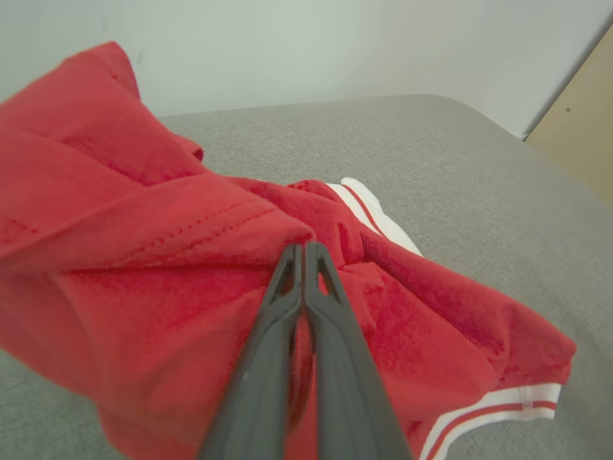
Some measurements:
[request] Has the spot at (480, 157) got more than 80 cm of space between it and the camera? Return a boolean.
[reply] False
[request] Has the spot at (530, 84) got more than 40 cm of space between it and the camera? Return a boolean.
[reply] True
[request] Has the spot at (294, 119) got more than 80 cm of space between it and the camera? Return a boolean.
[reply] False
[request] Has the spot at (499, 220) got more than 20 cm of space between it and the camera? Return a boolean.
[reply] True
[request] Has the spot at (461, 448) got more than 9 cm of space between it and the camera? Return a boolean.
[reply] True
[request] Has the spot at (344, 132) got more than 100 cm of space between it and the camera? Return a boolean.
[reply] False
